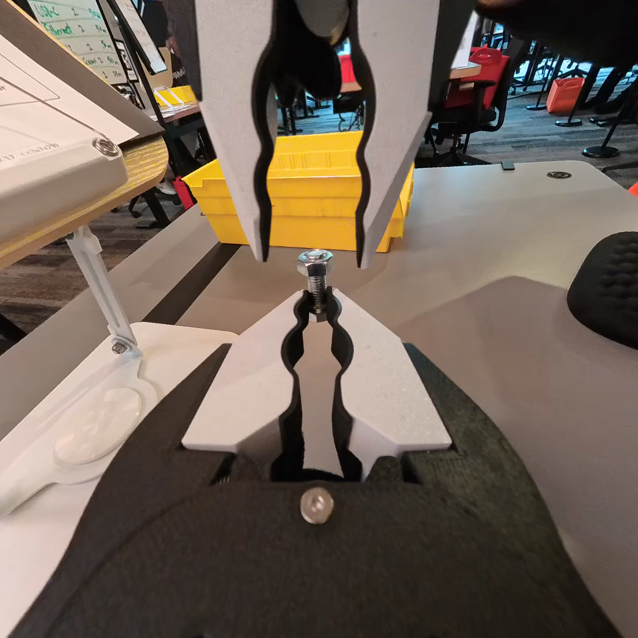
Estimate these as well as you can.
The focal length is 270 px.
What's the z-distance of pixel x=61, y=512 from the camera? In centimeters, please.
17.9 cm
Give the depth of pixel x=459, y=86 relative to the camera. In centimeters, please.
133.1 cm
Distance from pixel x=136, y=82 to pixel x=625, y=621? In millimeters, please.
2066 mm
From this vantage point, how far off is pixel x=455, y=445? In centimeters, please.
6.3 cm
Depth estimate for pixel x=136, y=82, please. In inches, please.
52.2 in
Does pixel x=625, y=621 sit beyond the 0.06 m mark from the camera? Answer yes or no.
Yes
